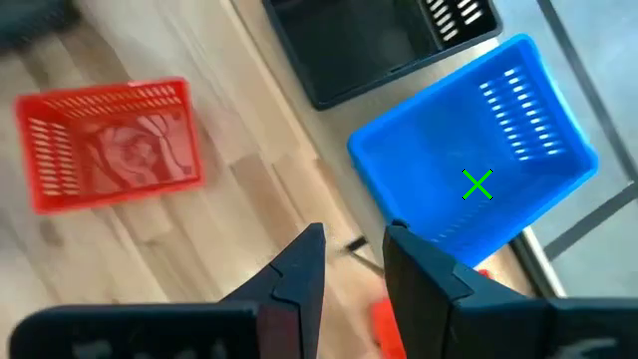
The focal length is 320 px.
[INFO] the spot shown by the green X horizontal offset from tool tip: right by 12.2 centimetres
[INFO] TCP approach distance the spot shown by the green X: 16.7 centimetres
